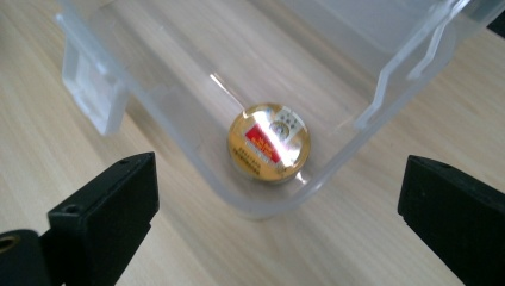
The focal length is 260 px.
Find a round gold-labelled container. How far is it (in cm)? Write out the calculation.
Location: (268, 138)
Opposite edges: (228, 143), (310, 143)
Apparent size = 310 - 228 = 82 px
Physical size ≈ 6.9 cm
Depth = focal length * physical size / apparent size = 260 * 6.9 / 82 = 21.9 cm
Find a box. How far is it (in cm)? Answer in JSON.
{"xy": [335, 58], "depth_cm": 28.5}
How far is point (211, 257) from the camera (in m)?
0.208
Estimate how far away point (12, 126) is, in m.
0.245
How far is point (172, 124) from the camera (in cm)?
25.0
